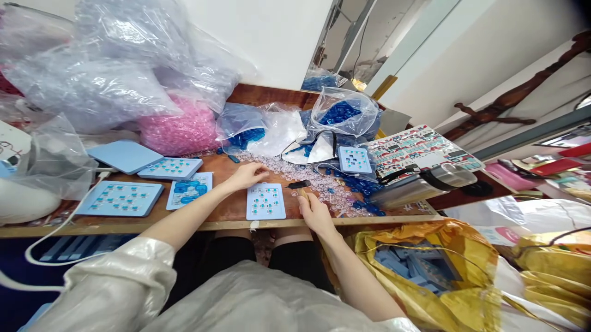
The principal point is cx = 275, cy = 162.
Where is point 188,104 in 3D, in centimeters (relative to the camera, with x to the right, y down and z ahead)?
(-27.0, -23.9, 45.2)

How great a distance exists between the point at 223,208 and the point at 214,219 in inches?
1.51

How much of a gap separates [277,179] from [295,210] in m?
0.14

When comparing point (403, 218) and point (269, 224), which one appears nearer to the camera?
point (269, 224)

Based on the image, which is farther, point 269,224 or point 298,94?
point 298,94

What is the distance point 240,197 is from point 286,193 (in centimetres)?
13.4

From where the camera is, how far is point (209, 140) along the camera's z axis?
0.48m

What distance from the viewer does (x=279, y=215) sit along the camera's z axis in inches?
14.50

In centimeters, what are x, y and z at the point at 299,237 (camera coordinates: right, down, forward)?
(7.5, 30.8, 45.0)

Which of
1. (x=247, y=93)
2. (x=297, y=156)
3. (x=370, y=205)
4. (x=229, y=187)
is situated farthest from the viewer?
(x=247, y=93)

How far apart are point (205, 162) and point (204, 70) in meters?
0.39

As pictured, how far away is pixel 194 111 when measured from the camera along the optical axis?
0.43 m

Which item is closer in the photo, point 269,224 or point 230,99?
point 269,224

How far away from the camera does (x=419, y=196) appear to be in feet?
1.20

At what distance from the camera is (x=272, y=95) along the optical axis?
70.1 centimetres

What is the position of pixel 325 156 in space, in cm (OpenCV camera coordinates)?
(18.2, -3.0, 53.5)

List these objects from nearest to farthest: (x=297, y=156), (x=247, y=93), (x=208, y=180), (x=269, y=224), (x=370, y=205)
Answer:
(x=269, y=224) < (x=208, y=180) < (x=370, y=205) < (x=297, y=156) < (x=247, y=93)

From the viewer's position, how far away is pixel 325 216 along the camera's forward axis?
0.31 meters

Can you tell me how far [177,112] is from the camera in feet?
1.25

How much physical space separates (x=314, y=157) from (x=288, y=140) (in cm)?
14.0

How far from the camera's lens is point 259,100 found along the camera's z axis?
712 mm

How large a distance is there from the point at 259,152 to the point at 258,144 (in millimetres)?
44

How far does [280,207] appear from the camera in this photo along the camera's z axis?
15.07 inches
